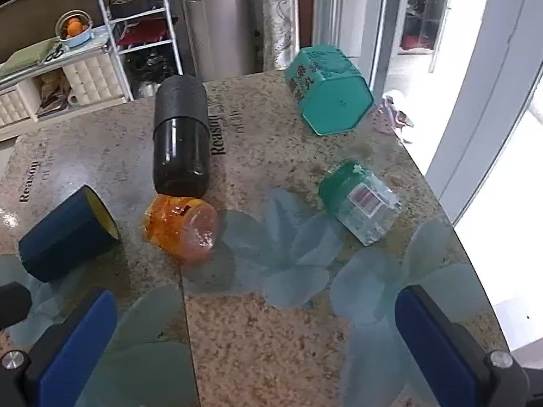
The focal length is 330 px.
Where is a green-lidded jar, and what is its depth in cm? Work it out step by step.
Position in the image: (352, 193)
Opposite edges: (339, 220), (379, 179)
Apparent size = √((379 − 339)² + (220 − 179)²) = 57 px
Real size ≈ 6.1 cm
Depth = focal length × real size / apparent size = 330 × 6.1 / 57 = 35.3 cm
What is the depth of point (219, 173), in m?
0.432
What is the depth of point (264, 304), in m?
0.322
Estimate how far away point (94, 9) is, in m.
1.544
